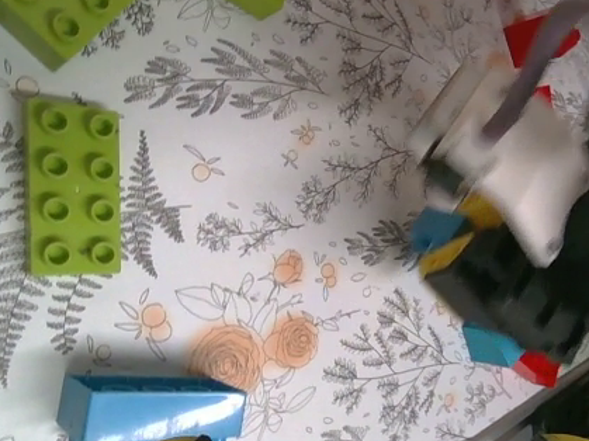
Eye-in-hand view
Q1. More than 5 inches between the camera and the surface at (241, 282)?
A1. Yes

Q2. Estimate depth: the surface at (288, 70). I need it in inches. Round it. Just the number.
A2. 11

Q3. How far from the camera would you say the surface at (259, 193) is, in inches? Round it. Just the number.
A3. 11

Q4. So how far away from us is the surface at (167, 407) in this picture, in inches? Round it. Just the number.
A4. 8

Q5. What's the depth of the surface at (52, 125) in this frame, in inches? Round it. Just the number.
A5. 8

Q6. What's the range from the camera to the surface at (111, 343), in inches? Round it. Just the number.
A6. 9

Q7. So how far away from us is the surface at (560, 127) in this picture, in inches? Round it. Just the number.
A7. 9

